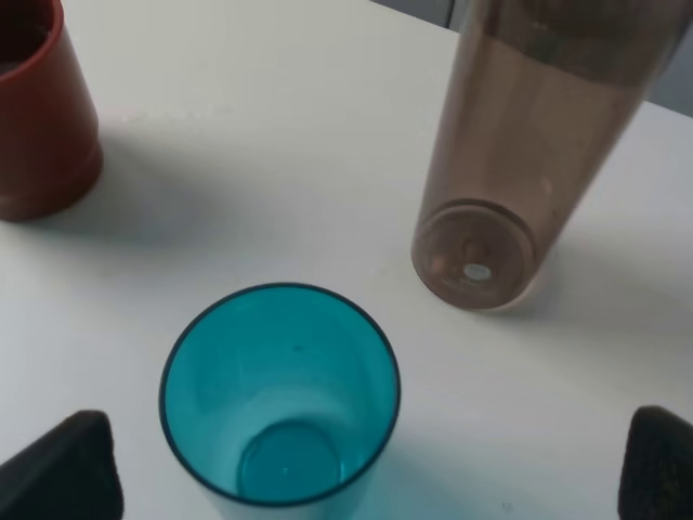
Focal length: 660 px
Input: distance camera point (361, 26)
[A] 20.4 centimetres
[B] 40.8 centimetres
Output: [B] 40.8 centimetres
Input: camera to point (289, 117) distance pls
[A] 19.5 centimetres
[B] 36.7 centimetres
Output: [B] 36.7 centimetres
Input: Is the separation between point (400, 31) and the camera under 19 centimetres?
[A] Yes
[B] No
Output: [B] No
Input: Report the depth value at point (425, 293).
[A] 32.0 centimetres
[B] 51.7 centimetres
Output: [A] 32.0 centimetres
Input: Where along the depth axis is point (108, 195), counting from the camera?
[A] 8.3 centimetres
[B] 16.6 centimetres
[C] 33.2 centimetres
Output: [C] 33.2 centimetres
